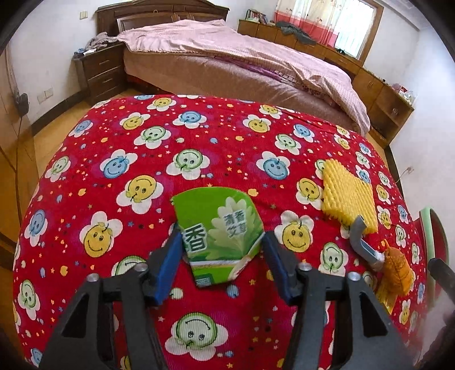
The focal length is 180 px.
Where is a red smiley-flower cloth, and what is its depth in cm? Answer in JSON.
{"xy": [199, 134], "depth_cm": 18.9}
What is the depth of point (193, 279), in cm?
10.3
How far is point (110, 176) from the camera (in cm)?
13.9
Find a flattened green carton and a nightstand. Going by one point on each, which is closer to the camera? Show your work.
Flattened green carton: at (217, 233), depth ≈ 10.8 cm
Nightstand: at (99, 71), depth ≈ 93.3 cm
Comparison: 10.8 < 93.3
Closer: flattened green carton
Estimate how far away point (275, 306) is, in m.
0.10
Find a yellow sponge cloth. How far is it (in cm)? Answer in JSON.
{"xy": [345, 196], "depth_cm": 14.8}
